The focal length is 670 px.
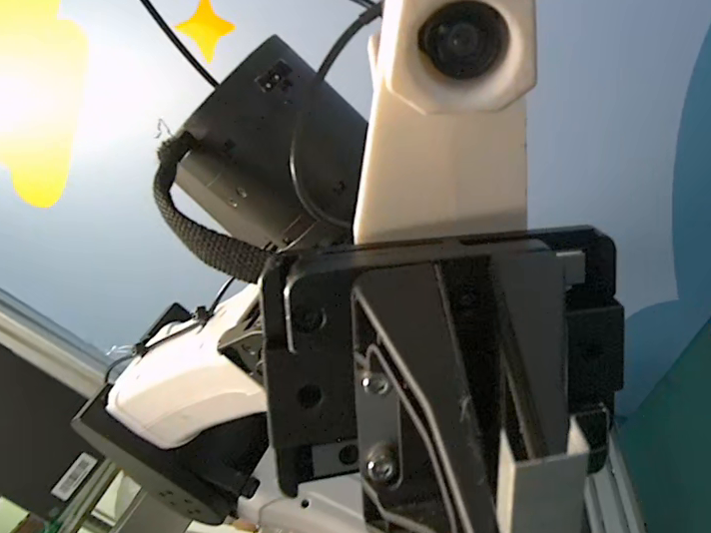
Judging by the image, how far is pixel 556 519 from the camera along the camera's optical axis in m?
0.109

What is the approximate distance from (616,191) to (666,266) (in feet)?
0.354

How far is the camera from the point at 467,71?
0.148 meters

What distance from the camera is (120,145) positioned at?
82.0cm

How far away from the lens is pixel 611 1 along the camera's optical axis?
26.27 inches

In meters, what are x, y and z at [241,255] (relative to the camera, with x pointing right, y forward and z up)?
(-0.035, 0.254, 0.005)

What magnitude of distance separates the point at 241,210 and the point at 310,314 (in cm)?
8.6

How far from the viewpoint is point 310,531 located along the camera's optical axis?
0.500m

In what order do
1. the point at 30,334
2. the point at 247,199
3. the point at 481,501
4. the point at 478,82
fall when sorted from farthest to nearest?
the point at 30,334 → the point at 247,199 → the point at 478,82 → the point at 481,501

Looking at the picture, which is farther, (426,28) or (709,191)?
(709,191)

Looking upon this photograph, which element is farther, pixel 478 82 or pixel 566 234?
pixel 566 234

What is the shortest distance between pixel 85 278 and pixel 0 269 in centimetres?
8.7

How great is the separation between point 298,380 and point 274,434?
0.015 metres

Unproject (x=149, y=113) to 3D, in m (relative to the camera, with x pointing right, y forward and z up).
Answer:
(-0.203, 0.804, 0.157)

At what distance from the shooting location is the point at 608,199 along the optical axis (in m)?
0.732

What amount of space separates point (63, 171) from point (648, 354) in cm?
68.5

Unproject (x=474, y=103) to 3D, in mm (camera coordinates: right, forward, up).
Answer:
(27, 149, 35)

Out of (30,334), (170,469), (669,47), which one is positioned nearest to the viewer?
(170,469)

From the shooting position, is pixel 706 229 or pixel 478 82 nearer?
pixel 478 82

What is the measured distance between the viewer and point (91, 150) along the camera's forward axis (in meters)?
0.828

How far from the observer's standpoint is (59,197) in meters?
0.851

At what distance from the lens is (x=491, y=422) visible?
140mm

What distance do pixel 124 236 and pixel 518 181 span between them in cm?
73.4
